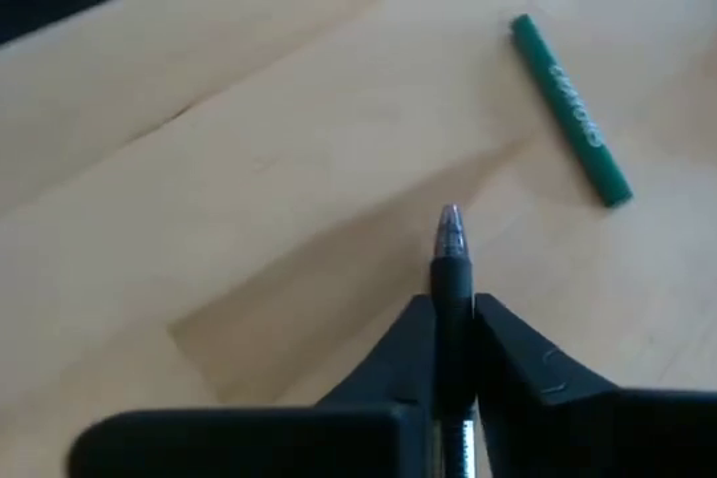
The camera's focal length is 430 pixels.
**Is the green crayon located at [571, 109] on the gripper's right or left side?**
I'm going with right.

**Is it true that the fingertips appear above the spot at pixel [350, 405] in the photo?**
Yes.

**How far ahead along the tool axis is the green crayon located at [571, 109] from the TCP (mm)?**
21 mm ahead.

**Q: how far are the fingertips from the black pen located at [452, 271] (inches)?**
That's about 1.0 in.

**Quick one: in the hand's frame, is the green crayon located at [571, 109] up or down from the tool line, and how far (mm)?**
Move 49 mm up.

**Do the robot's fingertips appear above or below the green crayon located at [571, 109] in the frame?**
In the frame, the robot's fingertips are below the green crayon located at [571, 109].

